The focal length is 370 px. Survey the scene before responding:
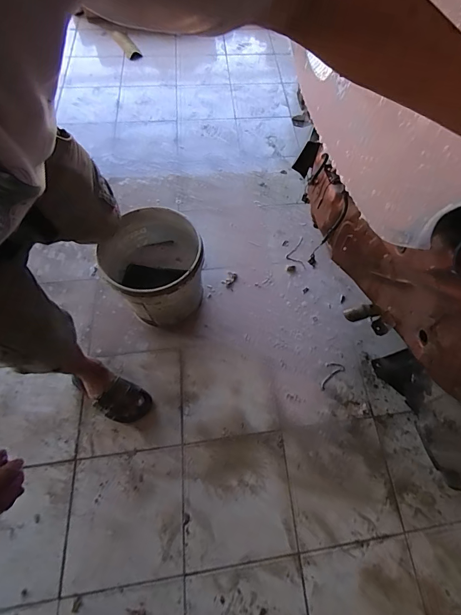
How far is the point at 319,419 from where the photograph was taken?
3.894 feet

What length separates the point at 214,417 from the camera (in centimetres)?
120.0

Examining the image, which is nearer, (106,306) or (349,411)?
(349,411)

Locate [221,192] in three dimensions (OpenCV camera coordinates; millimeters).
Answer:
(-36, -521, 1597)

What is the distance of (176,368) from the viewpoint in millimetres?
1274

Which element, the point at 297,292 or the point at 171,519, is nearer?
the point at 171,519

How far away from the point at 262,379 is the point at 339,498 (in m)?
0.392

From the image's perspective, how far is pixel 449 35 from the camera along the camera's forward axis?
0.260m

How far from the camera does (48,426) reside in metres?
1.231

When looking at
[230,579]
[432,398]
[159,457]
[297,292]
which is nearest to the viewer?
[432,398]

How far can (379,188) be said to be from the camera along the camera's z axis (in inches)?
21.28

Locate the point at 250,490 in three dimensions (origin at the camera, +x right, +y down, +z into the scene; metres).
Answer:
(0.065, 0.502, 1.116)

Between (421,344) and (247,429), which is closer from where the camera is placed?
(421,344)

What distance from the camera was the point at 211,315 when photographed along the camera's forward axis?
1.334 meters

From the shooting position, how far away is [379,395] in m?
1.209

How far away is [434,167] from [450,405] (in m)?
0.569

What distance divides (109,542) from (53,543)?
0.147m

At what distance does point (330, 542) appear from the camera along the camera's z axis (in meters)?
1.063

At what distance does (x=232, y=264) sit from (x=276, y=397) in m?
0.520

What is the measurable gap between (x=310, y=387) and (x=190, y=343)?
0.427m

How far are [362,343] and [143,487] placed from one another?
809 millimetres

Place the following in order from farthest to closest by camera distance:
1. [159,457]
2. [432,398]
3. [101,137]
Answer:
[101,137] → [159,457] → [432,398]

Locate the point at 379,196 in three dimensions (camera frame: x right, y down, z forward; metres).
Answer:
(0.239, -0.178, 0.544)
